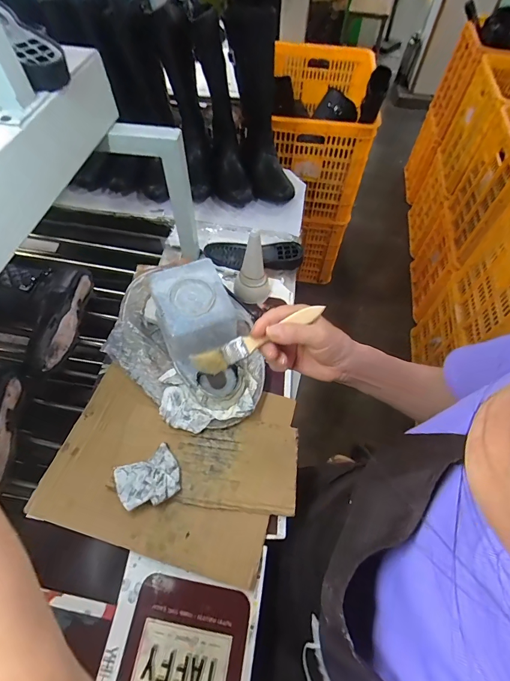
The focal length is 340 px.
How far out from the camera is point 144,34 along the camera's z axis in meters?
0.684

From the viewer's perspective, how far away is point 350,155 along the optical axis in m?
1.156

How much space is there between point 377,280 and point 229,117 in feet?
3.843

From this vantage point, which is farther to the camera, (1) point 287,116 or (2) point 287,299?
(1) point 287,116

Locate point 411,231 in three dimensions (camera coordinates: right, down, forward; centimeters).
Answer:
(89.0, -62.0, 191.4)

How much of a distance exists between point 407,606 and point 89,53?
69.0 centimetres

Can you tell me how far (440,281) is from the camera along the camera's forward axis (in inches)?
53.79

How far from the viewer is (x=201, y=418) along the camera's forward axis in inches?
19.85

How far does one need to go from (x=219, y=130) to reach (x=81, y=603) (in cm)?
91.7

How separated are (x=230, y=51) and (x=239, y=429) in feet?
2.568

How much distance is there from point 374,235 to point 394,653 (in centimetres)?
186.6

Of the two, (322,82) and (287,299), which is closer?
(287,299)

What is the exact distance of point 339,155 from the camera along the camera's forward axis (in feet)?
3.809

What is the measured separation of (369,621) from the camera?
225mm

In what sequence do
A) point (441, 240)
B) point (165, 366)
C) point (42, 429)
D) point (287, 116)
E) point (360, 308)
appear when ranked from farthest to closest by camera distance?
point (360, 308) → point (441, 240) → point (287, 116) → point (42, 429) → point (165, 366)

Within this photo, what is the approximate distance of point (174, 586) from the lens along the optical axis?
0.420 metres

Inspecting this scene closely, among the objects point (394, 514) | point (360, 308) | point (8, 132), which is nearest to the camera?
point (394, 514)

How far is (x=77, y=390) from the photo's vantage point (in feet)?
2.766

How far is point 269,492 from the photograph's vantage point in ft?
1.531

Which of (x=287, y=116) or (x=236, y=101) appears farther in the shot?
(x=287, y=116)

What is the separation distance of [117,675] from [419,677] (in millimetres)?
373

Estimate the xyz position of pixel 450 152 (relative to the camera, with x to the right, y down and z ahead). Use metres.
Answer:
(0.908, -0.869, 1.557)

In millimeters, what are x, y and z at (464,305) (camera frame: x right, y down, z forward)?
(702, -116, 1128)
